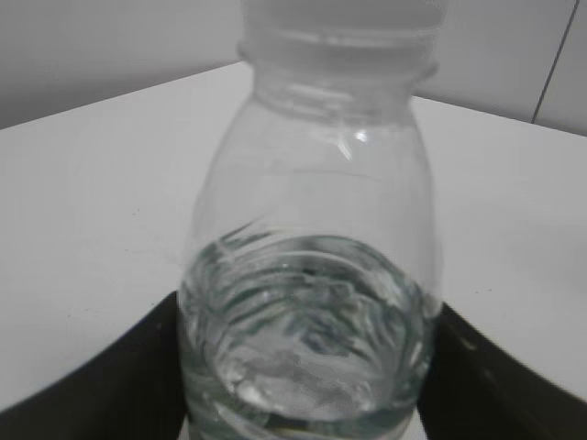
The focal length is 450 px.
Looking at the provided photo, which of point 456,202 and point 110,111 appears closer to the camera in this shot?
point 456,202

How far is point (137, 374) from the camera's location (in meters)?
0.081

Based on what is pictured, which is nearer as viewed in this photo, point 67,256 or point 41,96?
point 67,256

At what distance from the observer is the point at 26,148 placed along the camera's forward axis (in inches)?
13.16

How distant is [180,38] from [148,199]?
29.8 centimetres

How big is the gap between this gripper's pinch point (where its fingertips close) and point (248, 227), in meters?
0.148

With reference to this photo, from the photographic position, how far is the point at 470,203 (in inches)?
12.64

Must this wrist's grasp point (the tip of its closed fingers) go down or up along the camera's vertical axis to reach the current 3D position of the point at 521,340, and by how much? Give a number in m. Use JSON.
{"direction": "down", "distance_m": 0.032}

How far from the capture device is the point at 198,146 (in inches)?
14.29

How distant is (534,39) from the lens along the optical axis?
0.461 meters

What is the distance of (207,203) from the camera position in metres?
0.286

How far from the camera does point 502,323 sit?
22.1cm

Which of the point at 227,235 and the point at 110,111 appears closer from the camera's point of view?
the point at 227,235

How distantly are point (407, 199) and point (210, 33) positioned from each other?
1.162 ft

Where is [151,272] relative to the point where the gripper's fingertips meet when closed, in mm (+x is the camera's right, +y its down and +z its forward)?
(-73, 2, 107)

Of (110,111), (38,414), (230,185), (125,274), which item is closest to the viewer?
(38,414)

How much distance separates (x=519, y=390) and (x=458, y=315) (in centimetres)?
2.6

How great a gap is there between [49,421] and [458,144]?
0.409 metres

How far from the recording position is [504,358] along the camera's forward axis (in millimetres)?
85

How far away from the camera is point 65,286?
8.42 inches

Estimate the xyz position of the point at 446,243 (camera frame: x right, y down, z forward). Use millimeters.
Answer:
(93, 24, 276)

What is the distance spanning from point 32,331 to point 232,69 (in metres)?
0.441

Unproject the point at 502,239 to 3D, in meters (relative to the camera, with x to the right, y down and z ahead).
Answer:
(0.131, 0.022, 0.285)

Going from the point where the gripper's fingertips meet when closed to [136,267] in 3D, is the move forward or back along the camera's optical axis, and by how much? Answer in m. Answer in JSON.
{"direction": "forward", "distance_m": 0.110}

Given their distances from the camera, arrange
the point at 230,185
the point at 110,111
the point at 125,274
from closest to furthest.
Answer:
the point at 125,274 < the point at 230,185 < the point at 110,111

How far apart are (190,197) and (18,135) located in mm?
165

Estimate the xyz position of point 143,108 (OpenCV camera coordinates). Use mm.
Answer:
(-141, -91, 427)
